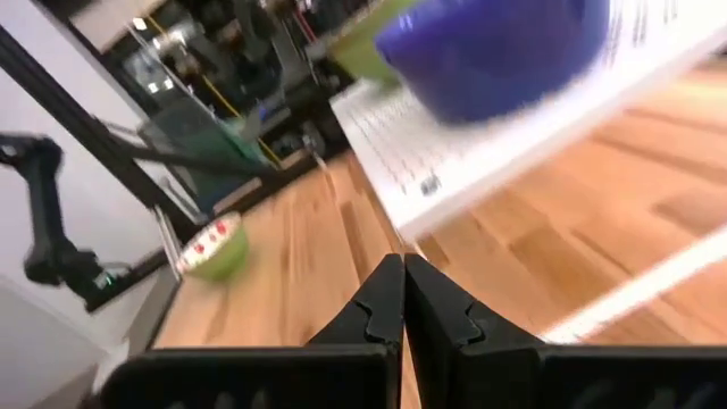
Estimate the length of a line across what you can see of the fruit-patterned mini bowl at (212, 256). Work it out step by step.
True span ~ 9.3 cm
Edge pixels: (190, 274), (243, 231)
Apparent span = sqrt((243 - 190)**2 + (274 - 231)**2) = 68 px
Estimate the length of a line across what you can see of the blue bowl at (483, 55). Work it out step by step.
True span ~ 9.2 cm
Edge pixels: (387, 61), (590, 61)
Apparent span = 590 - 387 = 203 px
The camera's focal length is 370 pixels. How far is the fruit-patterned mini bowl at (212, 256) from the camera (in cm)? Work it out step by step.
Depth = focal length * true span / apparent span = 370 * 9.3 / 68 = 50.6 cm
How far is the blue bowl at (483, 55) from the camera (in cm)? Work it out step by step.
Depth = focal length * true span / apparent span = 370 * 9.2 / 203 = 16.8 cm
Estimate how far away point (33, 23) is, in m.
2.756
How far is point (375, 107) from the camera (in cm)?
31.8
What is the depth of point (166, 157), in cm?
68.1
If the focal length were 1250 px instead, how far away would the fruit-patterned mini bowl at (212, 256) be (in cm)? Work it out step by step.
Depth = focal length * true span / apparent span = 1250 * 9.3 / 68 = 171.0 cm
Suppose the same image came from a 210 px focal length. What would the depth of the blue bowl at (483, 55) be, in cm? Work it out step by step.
Depth = focal length * true span / apparent span = 210 * 9.2 / 203 = 9.5 cm
